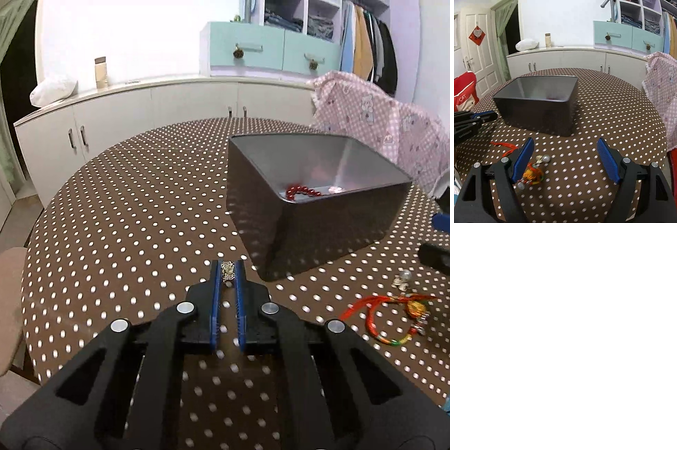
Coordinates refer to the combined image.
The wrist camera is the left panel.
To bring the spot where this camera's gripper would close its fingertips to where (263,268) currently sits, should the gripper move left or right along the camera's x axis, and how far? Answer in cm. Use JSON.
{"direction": "right", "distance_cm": 2.3}

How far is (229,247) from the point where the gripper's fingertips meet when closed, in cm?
3.1

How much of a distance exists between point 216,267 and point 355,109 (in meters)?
0.97

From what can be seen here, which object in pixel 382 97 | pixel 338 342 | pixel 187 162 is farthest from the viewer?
pixel 382 97

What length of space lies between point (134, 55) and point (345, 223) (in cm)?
139.4

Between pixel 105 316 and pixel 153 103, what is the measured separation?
88.6 centimetres

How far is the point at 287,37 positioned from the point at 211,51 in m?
0.39

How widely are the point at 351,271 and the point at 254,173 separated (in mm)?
107

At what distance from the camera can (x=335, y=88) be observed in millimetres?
776

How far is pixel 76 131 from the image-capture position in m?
0.73

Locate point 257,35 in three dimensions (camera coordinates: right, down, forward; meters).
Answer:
(0.149, -0.868, 0.691)

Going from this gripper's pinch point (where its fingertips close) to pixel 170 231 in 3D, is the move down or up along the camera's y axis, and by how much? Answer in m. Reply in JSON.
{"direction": "up", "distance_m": 0.023}

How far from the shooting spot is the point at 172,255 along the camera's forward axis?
15.4 centimetres

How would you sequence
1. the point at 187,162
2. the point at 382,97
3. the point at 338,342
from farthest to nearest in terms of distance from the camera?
1. the point at 382,97
2. the point at 187,162
3. the point at 338,342

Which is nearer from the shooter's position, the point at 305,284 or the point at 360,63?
the point at 305,284

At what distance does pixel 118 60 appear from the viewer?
869mm

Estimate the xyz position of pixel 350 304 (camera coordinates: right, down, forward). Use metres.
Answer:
(0.086, 0.056, 0.122)

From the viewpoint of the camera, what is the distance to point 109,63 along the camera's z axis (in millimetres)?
863

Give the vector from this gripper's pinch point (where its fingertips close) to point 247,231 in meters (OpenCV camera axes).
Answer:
(0.014, -0.024, 0.018)

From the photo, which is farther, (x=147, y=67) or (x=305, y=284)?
(x=147, y=67)

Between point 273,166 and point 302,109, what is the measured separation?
3.108ft

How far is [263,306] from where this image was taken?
0.08 metres

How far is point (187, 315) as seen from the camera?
0.07 meters

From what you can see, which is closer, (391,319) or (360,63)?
(391,319)

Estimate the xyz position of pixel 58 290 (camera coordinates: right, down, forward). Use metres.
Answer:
(-0.125, 0.051, 0.119)

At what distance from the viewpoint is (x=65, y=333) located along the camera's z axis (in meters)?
0.10

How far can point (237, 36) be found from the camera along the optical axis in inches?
26.86
